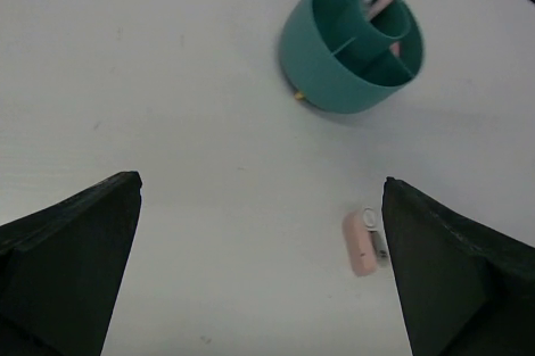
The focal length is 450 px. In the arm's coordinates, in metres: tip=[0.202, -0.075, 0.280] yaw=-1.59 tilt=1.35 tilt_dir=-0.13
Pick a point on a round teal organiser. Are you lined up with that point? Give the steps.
Round teal organiser: at (330, 69)
Going straight down, the gripper lands at: (121, 280)
Gap right in the picture ≈ 0.156 m
Gap up in the picture ≈ 0.201 m
Picture right, in the arm's axes = (cos(yaw), sin(yaw)) = (cos(-1.59), sin(-1.59)) = (-0.019, -1.000)
Picture up, in the arm's axes = (-sin(yaw), cos(yaw)) = (1.000, -0.019)
Move = gap right × picture right + gap up × picture up = 0.156 × (-0.019, -1.000) + 0.201 × (1.000, -0.019) = (0.198, -0.160) m
Goal = tip + move = (0.202, -0.075) + (0.198, -0.160) = (0.400, -0.235) m
Distance to move = √(0.198² + (-0.160)²) = 0.255 m
Lined up (within 0.02 m)? 0.255 ≥ 0.02, so no
